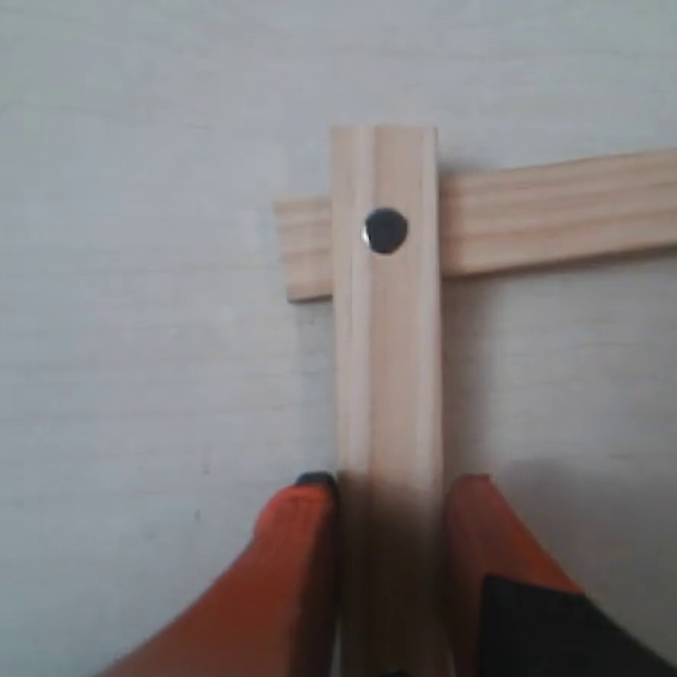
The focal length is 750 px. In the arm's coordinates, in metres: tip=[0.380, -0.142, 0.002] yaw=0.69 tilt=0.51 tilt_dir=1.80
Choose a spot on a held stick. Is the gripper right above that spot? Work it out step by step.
Held stick: pixel (388, 439)
Going straight down, the gripper lands at: (387, 521)
Offset right in the image ≈ -0.004 m
Offset up in the image ≈ 0.015 m
Image right, in the arm's axes = (cos(yaw), sin(yaw)) = (cos(0.69), sin(0.69)) = (0.771, 0.637)
Image up, in the arm's axes = (-sin(yaw), cos(yaw)) = (-0.637, 0.771)
Move = offset right × image right + offset up × image up = -0.004 × (0.771, 0.637) + 0.015 × (-0.637, 0.771) = (-0.013, 0.009) m
Target = tip + move = (0.380, -0.142) + (-0.013, 0.009) = (0.367, -0.133) m
Distance to move = √((-0.013)² + 0.009²) = 0.016 m
Lined up (within 0.02 m)? 0.016 < 0.02, so yes
